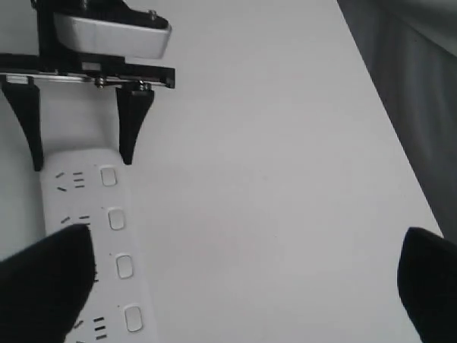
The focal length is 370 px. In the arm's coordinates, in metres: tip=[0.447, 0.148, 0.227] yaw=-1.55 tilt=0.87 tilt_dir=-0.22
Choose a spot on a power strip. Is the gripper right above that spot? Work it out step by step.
Power strip: at (85, 190)
Where the gripper would land: (159, 329)
Offset right in the picture: about -0.081 m
Offset up in the picture: about 0.109 m
Picture right, in the arm's axes = (cos(yaw), sin(yaw)) = (cos(-1.55), sin(-1.55)) = (0.021, -1.000)
Picture up, in the arm's axes = (-sin(yaw), cos(yaw)) = (1.000, 0.021)
Move = offset right * picture right + offset up * picture up = -0.081 * (0.021, -1.000) + 0.109 * (1.000, 0.021) = (0.107, 0.083) m
New position = tip + move = (0.447, 0.148) + (0.107, 0.083) = (0.554, 0.231) m
Length of the move = sqrt(0.107^2 + 0.083^2) = 0.135 m
Lined up (within 0.02 m)? 0.135 >= 0.02, so no
